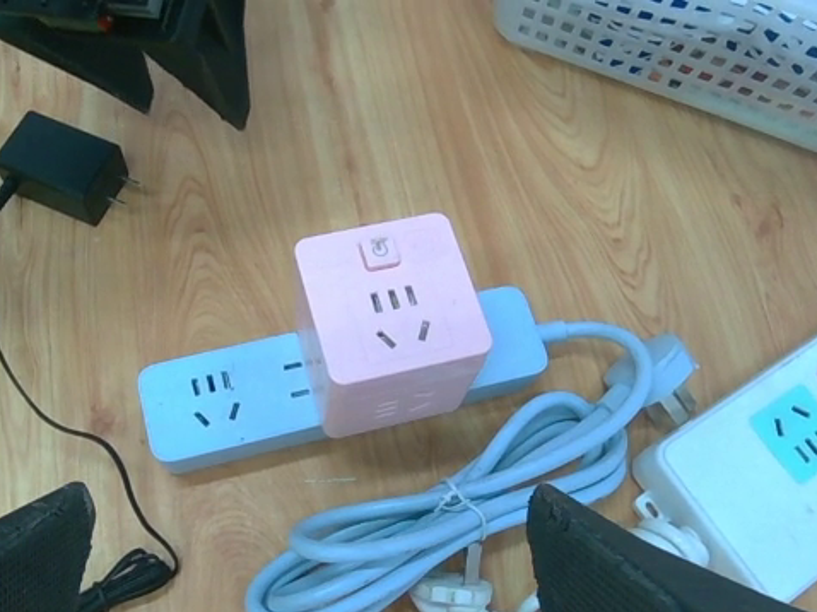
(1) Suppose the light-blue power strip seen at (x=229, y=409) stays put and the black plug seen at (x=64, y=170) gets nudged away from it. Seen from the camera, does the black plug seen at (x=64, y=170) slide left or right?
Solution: Left.
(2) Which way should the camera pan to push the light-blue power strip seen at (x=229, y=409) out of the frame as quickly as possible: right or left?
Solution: Right.
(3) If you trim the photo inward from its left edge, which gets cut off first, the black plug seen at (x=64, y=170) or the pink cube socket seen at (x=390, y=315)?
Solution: The black plug.
